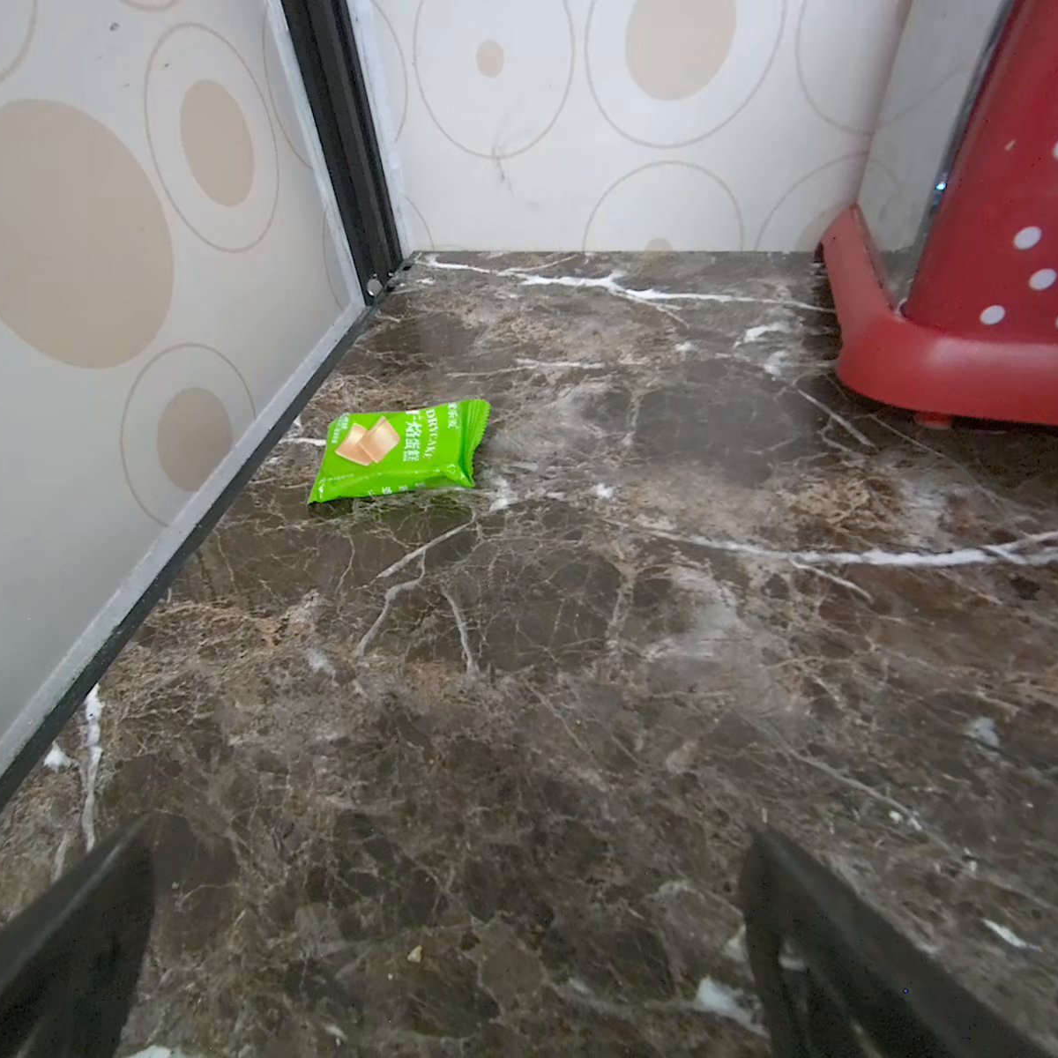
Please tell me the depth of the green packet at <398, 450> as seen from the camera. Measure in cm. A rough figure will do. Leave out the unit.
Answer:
27
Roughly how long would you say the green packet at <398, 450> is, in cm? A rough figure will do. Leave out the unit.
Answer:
7
